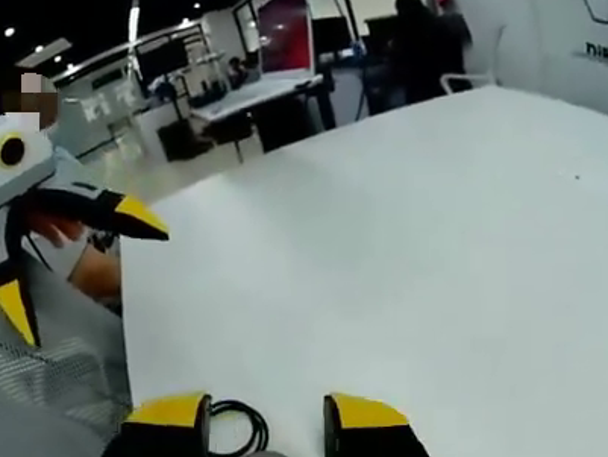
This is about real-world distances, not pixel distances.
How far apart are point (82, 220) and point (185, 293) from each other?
128 mm

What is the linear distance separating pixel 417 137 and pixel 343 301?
40.9cm

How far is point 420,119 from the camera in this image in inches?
25.45

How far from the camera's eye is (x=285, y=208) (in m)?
0.41

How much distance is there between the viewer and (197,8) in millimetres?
3785

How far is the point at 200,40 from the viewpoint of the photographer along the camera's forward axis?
13.311ft

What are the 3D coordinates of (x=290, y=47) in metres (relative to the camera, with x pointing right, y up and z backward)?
(-0.022, 0.415, -0.654)

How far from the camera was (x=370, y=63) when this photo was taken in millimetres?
1808

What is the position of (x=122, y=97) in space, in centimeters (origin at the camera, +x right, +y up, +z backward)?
(-259.4, 194.0, -384.6)

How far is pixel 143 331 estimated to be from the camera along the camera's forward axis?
26.4 centimetres

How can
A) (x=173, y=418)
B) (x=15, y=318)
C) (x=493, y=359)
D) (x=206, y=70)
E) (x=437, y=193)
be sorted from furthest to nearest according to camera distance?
1. (x=206, y=70)
2. (x=437, y=193)
3. (x=493, y=359)
4. (x=15, y=318)
5. (x=173, y=418)

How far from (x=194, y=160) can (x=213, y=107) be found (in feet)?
8.74

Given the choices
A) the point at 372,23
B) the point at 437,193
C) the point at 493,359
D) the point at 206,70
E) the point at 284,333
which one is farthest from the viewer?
the point at 206,70

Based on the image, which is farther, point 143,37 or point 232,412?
point 143,37

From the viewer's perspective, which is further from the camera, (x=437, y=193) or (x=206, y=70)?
(x=206, y=70)

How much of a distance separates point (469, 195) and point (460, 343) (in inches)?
8.58

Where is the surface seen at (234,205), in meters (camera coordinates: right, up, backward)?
(-0.099, 0.032, -0.447)

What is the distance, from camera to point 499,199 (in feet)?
1.10

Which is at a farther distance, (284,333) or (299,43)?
(299,43)

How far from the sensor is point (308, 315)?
0.25 metres

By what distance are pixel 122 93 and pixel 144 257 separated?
4.67 metres

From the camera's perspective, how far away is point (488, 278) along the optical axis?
24.1 cm

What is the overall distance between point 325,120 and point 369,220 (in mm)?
518
